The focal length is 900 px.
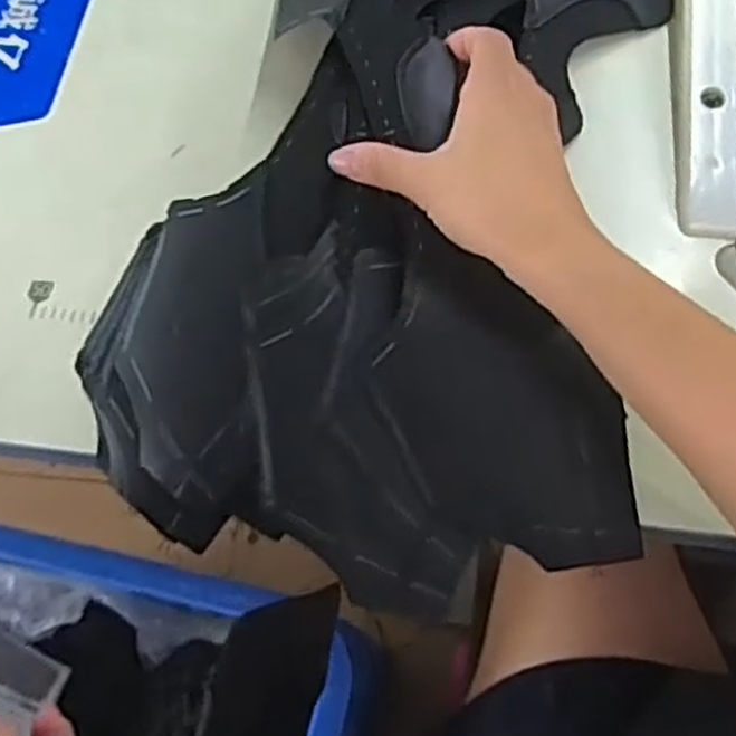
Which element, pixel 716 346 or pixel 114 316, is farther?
pixel 114 316

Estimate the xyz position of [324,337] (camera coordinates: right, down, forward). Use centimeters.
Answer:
(-1.8, -1.5, 39.1)

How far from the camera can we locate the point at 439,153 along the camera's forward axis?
0.357 m

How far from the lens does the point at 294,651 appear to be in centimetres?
38.1

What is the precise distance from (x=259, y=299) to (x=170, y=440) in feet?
0.236

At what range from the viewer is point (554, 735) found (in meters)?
0.506

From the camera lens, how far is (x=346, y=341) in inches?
15.39

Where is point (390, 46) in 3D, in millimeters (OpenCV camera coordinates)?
(11, -152, 403)

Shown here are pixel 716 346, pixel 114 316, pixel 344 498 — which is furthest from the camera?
pixel 114 316

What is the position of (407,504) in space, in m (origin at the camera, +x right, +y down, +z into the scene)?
(0.018, 0.055, 0.393)

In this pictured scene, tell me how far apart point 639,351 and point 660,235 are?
0.132 meters

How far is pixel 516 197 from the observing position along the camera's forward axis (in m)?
0.339

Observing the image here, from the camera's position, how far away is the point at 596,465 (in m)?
0.398

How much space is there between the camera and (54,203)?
0.465m

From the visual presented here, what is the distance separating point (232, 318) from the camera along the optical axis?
0.399 m

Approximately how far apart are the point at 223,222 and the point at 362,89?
3.47 inches

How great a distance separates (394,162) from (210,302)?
10.5cm

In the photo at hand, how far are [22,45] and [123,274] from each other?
16.3 centimetres

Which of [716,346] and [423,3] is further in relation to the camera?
[423,3]

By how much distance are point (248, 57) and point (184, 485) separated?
232mm

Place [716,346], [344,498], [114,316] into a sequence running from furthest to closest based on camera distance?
[114,316], [344,498], [716,346]

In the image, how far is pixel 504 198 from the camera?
1.117ft
